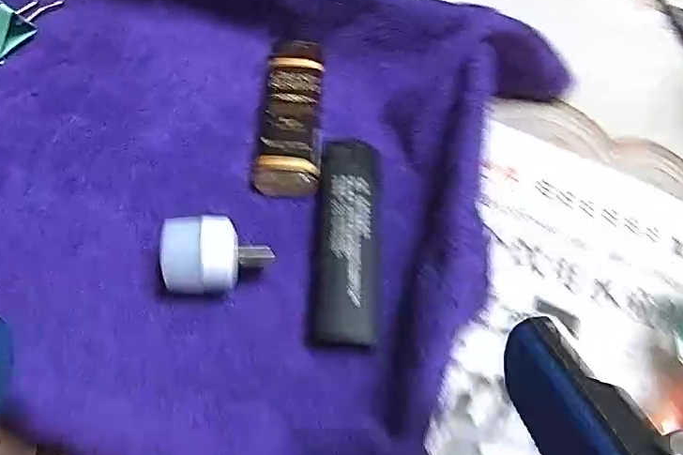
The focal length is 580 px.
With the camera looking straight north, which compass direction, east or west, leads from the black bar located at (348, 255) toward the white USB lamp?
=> west
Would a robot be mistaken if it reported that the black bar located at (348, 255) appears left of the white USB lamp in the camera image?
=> yes
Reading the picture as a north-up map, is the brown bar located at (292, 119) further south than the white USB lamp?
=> no
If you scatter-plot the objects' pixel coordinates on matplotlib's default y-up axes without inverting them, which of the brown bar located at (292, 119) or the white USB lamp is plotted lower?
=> the brown bar
